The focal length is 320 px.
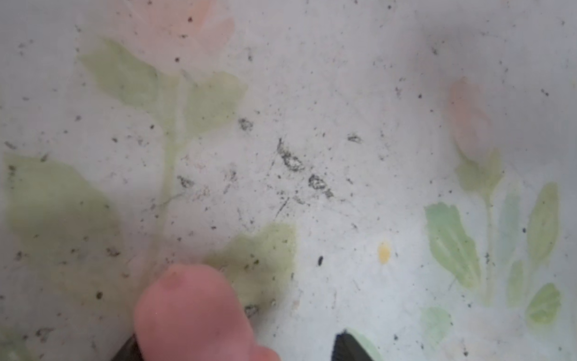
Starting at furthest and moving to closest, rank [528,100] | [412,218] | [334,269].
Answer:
[528,100], [412,218], [334,269]

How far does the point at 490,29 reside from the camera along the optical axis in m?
0.198

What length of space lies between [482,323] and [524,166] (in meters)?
0.090

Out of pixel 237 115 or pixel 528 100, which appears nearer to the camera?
pixel 237 115

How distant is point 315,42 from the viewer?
13.2cm

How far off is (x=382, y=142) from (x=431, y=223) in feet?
0.154

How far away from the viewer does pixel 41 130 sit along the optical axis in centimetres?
8.0

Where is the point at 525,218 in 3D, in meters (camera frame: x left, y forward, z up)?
(-0.136, 0.208, -0.020)

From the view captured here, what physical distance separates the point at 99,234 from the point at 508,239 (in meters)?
0.210

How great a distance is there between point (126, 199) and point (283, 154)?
58mm

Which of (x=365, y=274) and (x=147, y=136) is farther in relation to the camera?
(x=365, y=274)

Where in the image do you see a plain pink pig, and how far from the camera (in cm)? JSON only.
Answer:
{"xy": [193, 353], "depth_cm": 8.2}

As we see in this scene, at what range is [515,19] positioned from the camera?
0.211 meters

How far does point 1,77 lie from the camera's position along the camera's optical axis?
0.076 metres

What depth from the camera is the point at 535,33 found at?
0.222m

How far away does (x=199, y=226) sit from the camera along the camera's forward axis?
10.4 centimetres

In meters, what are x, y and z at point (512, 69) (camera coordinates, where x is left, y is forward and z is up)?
(-0.130, 0.208, 0.062)

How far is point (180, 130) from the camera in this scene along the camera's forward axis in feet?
0.334
